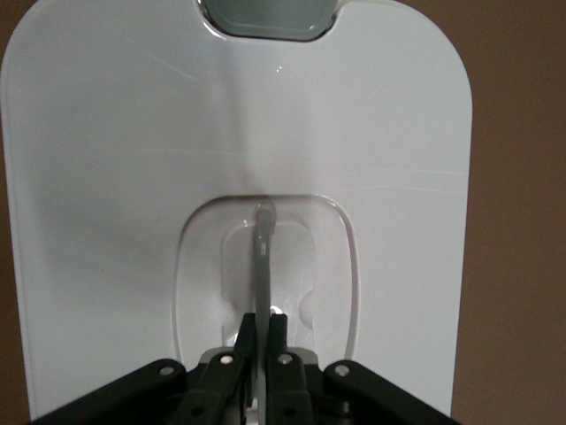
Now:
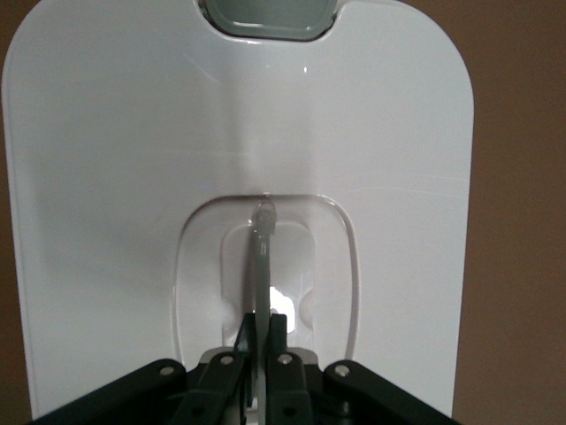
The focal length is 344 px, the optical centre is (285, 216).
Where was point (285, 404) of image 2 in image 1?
on the gripper
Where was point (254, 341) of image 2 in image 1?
on the gripper
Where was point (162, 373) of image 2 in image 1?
on the gripper
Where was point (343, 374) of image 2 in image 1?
on the gripper
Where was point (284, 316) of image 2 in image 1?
moved
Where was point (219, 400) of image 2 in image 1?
on the gripper
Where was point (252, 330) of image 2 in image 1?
on the gripper
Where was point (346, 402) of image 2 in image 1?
on the gripper
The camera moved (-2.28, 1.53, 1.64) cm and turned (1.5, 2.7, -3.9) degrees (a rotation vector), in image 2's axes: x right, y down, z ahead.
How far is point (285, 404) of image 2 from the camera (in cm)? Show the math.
In image 1: it moves with the camera, so can't triangulate
Estimated depth: about 8.9 cm
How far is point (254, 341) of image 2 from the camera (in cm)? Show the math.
In image 1: it moves with the camera, so can't triangulate
Estimated depth: about 14.2 cm
